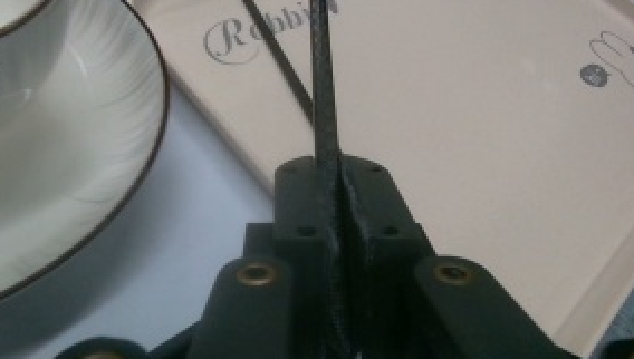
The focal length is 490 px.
Input: Distance of the held chopstick @ (320, 34) relative to the spot at pixel (579, 335)?
Output: approx. 18.0 centimetres
Input: please estimate depth for the held chopstick @ (320, 34)
Output: approx. 12.4 centimetres
Input: How far into the scene is the spot at pixel (324, 56), counting from the camera?
Output: approx. 11.8 centimetres
Input: What is the depth value of the spot at pixel (378, 228)?
Output: approx. 8.1 centimetres
Input: Which one is less deep in the scene, the spot at pixel (21, 342) or the spot at pixel (130, 273)?
Output: the spot at pixel (21, 342)
Input: the camera and the spot at pixel (237, 83) less than 12 centimetres apart? Answer yes or no.
Output: no
